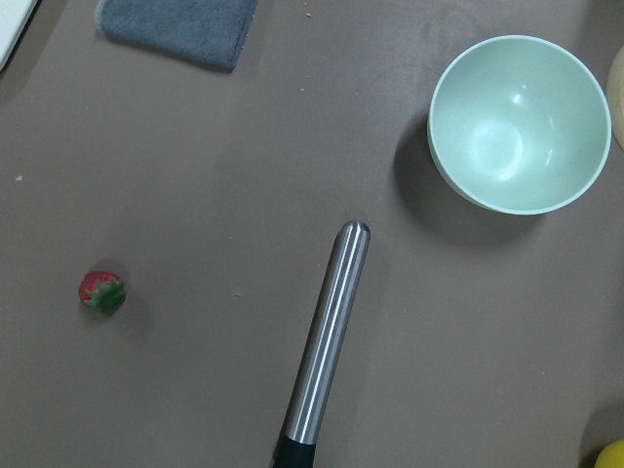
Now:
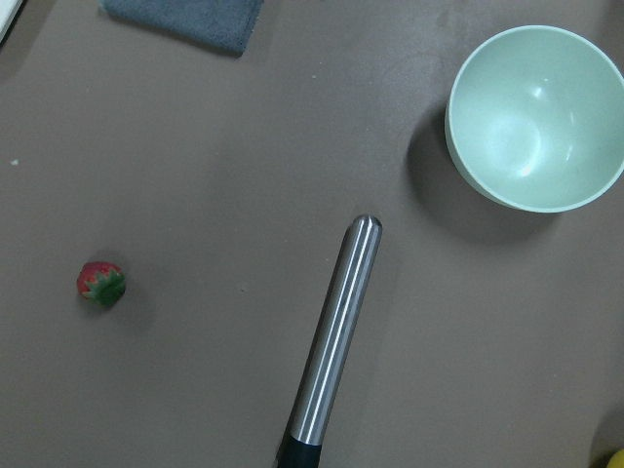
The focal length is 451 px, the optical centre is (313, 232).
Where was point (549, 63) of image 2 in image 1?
[527, 71]
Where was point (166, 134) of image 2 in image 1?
[162, 147]
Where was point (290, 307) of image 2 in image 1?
[283, 311]
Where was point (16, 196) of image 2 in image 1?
[20, 210]
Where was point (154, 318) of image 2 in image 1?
[153, 324]
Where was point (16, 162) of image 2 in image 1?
[20, 178]
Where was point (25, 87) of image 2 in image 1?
[28, 106]
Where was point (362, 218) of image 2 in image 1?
[350, 224]
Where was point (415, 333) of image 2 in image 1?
[405, 334]
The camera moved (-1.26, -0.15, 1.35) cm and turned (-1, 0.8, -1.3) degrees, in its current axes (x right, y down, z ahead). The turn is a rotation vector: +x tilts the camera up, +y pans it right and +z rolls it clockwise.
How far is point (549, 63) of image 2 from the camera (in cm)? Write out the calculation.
Match in image 1: (527, 71)
Lens distortion: small
Without the rotation = (527, 71) rotated by (1, -0.8, 1.3) degrees = (524, 68)
Parallax in x = 524 − 549 = -25 px
Pixels from centre = 524 − 313 = 211 px
Depth = (focal length × move right − pixels from centre × move ahead) ÷ parallax = (451 × (-1.26) − 211 × 1.35) ÷ (-25) = (-568.26 − 284.85) ÷ (-25) = -853.11 ÷ (-25) = 34.1 cm
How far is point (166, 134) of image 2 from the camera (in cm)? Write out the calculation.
Match in image 1: (162, 147)
Lens distortion: small
Without the rotation = (162, 147) rotated by (1, -0.8, 1.3) degrees = (156, 135)
Parallax in x = 156 − 166 = -10 px
Pixels from centre = 156 − 313 = -157 px
Depth = (focal length × move right − pixels from centre × move ahead) ÷ parallax = (451 × (-1.26) − (-157) × 1.35) ÷ (-10) = (-568.26 − (-211.95)) ÷ (-10) = -356.31 ÷ (-10) = 35.6 cm
